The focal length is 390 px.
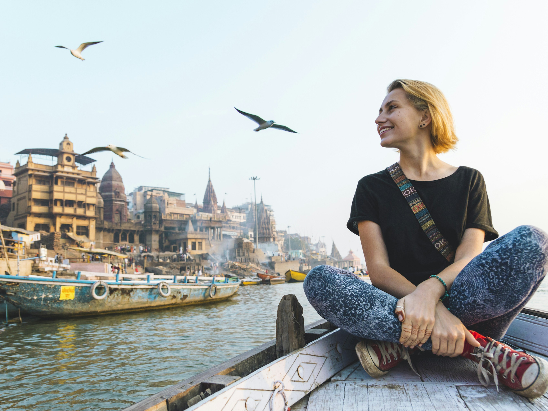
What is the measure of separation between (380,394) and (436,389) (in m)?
0.26

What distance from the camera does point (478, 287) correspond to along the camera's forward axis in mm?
1722

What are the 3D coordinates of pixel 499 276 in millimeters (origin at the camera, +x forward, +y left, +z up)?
(1672, -954, -299)

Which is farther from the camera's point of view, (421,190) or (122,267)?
(122,267)

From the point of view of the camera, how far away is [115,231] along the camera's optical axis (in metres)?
52.8

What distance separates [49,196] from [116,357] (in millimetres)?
39971

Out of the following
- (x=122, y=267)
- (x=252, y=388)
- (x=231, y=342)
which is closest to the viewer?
(x=252, y=388)

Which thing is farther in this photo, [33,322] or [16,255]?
[16,255]

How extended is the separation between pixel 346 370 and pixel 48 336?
10.7 meters

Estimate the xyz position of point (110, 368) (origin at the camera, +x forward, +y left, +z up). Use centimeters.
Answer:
(684, 292, -290)

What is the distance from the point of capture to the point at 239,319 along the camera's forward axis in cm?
1382

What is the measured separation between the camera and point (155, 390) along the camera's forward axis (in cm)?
551

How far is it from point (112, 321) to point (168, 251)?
46.0m

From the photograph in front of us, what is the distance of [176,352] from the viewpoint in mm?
8156

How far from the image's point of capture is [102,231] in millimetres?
49677

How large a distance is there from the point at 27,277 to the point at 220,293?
9588mm

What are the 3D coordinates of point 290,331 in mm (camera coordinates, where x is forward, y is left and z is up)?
(2244, -92, -724)

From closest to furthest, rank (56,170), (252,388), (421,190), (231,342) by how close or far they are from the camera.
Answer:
(252,388)
(421,190)
(231,342)
(56,170)

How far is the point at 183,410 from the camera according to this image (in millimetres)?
1551

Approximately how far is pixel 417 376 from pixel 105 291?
14.1m

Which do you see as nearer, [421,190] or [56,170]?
[421,190]

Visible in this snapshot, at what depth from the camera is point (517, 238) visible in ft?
5.45

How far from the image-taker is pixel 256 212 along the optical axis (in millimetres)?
66316
